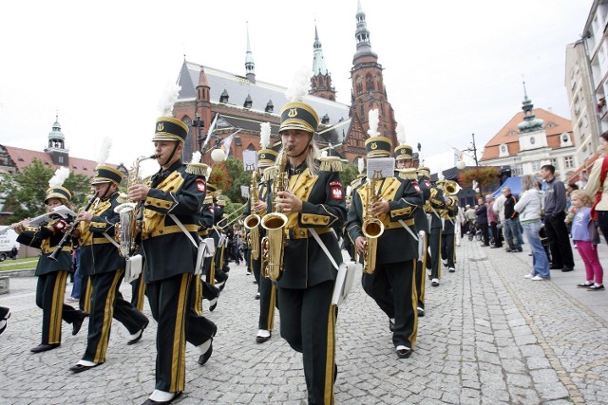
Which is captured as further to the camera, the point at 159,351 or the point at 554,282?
the point at 554,282

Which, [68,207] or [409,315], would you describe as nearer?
[409,315]

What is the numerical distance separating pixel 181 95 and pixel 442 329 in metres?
65.9

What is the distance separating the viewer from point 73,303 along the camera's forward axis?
982 cm

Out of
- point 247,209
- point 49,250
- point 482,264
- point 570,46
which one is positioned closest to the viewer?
point 49,250

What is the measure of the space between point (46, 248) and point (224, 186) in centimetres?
3540

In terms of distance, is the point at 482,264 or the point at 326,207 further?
the point at 482,264

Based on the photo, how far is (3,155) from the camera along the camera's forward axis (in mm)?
78062

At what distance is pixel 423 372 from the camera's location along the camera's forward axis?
3688 mm

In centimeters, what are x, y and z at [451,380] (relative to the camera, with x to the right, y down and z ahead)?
(129, 156, 344)

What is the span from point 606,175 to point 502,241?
1312 centimetres

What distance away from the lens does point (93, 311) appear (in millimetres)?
4594

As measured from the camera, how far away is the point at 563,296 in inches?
241

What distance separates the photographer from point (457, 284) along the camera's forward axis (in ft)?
27.3

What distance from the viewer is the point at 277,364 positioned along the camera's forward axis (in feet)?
13.8

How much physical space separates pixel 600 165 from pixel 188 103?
6497 centimetres

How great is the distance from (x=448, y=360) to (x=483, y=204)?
49.3ft

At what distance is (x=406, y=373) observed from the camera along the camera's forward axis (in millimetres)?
3705

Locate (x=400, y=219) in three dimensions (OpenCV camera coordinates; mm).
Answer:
(1108, 196, 4516)

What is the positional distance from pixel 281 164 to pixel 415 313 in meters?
2.29

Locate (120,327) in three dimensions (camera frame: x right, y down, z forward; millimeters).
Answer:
(-3049, 2080, 6520)

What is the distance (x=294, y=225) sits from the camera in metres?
3.15

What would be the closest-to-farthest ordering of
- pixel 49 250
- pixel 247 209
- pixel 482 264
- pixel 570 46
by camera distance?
pixel 49 250 → pixel 247 209 → pixel 482 264 → pixel 570 46
